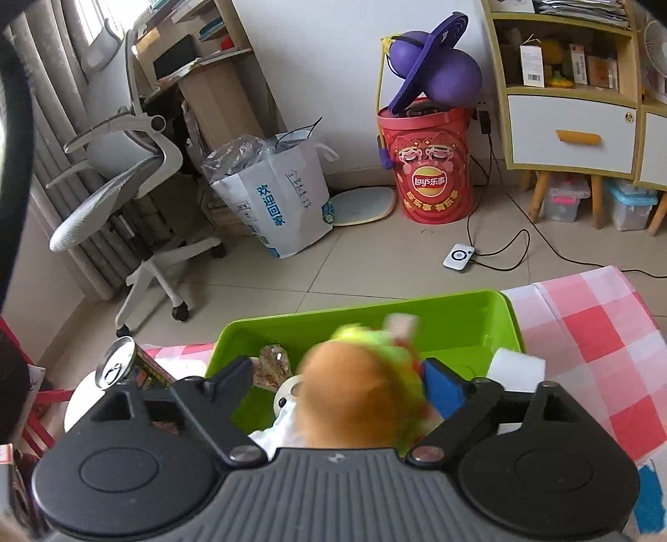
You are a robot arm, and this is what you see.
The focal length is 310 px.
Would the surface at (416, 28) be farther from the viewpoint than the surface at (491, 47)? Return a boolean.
True

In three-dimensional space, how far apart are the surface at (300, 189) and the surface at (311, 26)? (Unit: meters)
About 0.587 m

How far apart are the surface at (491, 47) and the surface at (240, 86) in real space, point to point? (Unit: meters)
About 0.937 m

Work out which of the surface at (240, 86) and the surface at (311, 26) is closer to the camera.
The surface at (311, 26)

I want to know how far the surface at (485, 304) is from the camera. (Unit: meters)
About 0.224 m

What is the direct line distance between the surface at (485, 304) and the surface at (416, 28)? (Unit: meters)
About 0.918 m

